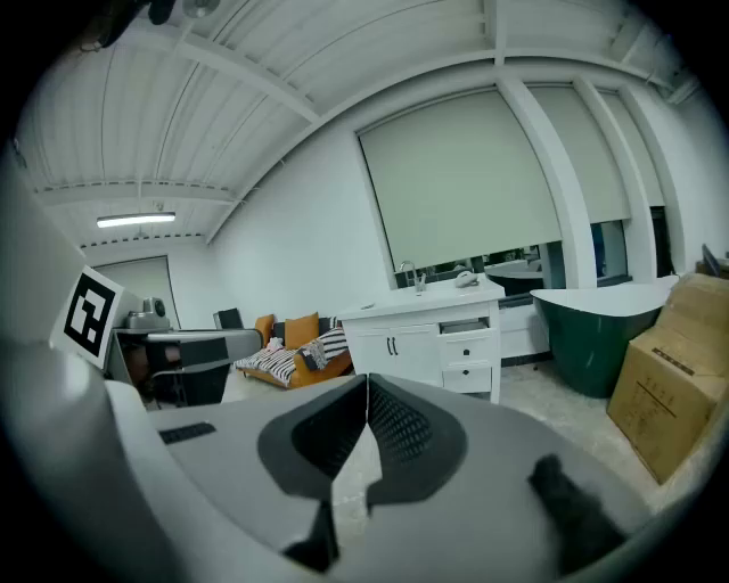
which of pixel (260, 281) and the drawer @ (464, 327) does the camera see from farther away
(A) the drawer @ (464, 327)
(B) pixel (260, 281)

B

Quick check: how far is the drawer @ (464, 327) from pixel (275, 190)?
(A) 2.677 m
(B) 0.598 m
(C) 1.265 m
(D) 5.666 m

A

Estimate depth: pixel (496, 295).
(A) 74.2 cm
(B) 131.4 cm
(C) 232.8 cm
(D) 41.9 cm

A

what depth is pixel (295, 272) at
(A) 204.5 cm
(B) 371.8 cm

A

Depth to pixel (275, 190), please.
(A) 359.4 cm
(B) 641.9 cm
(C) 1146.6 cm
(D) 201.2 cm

D

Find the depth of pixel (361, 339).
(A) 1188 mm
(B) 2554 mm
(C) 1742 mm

A

